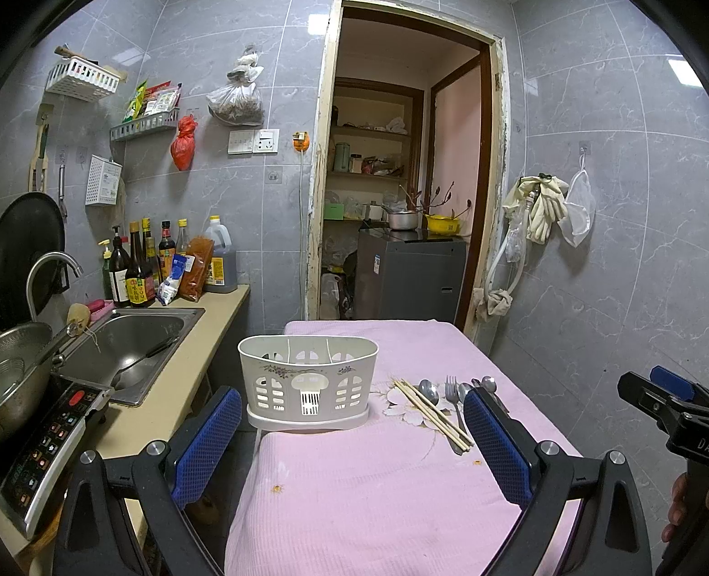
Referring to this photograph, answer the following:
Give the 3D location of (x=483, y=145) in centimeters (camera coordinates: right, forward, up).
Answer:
(56.6, 102.7, 64.4)

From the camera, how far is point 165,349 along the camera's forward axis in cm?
51.5

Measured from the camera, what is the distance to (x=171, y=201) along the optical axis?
2.645 feet

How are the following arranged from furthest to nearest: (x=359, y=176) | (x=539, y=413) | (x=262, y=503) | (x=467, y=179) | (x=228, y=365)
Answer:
(x=359, y=176) > (x=467, y=179) > (x=228, y=365) > (x=539, y=413) > (x=262, y=503)

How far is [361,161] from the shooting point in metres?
2.115

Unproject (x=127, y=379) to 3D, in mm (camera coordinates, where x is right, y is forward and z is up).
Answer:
(-576, 502, -217)

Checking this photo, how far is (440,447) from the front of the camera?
1.128 ft

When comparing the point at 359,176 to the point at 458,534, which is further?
the point at 359,176

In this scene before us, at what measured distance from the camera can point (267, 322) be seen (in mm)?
1008

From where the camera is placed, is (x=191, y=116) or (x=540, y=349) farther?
(x=540, y=349)

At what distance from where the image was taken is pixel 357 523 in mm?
226

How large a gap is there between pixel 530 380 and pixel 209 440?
117.5cm

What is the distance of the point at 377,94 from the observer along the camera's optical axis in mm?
1928

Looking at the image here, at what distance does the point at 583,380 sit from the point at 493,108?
111.6cm

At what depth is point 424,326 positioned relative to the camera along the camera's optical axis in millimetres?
746

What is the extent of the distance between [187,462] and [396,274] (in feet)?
4.642

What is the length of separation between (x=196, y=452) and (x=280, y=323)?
987 millimetres
